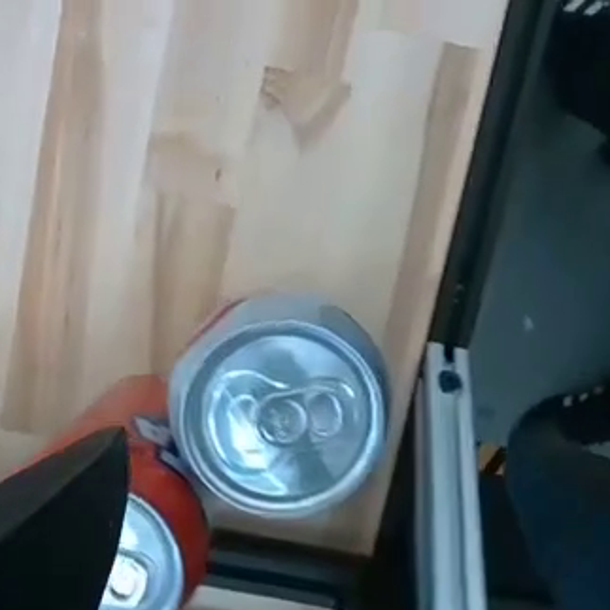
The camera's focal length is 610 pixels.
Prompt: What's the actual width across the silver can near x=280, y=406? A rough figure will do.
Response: I'd say 2 inches.

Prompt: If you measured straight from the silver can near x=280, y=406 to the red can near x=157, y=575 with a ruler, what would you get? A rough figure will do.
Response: Just about 2 inches.

